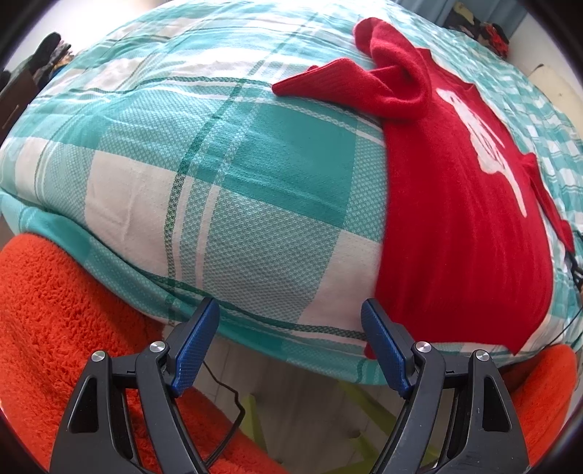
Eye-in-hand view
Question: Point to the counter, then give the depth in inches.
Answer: No counter visible

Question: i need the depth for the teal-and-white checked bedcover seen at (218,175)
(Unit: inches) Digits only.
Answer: 4.4

